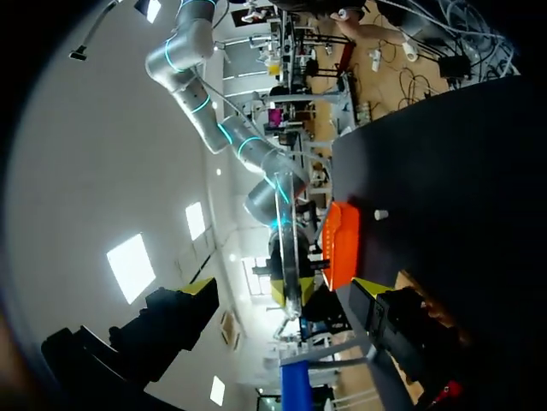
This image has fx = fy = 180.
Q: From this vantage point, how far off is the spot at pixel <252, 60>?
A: 4.191 metres.
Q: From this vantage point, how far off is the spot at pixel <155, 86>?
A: 1.646 metres.
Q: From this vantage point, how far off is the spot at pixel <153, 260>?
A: 1.810 metres.
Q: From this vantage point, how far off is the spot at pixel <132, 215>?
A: 1.536 metres.
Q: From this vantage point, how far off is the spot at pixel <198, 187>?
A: 3.416 metres.
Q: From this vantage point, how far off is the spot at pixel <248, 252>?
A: 5.788 metres.
